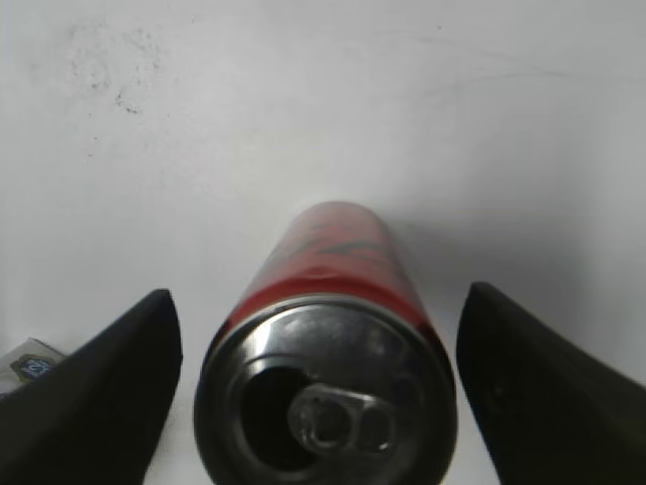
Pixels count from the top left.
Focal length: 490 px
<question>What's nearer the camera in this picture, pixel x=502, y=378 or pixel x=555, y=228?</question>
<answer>pixel x=502, y=378</answer>
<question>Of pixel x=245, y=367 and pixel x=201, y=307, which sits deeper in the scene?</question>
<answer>pixel x=201, y=307</answer>
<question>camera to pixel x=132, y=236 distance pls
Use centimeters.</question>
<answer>24.8</answer>
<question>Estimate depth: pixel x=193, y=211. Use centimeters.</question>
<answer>24.4</answer>
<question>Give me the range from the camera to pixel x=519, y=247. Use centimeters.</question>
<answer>23.9</answer>
